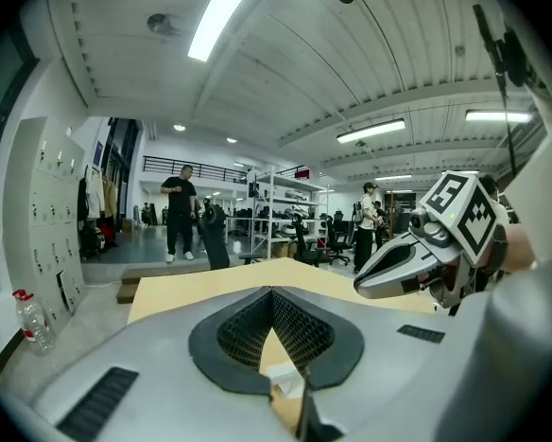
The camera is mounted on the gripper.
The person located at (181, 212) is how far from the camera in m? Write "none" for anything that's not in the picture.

Estimated at 2.01 m.

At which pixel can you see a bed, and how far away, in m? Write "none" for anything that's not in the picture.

none

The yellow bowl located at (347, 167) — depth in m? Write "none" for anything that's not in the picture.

none

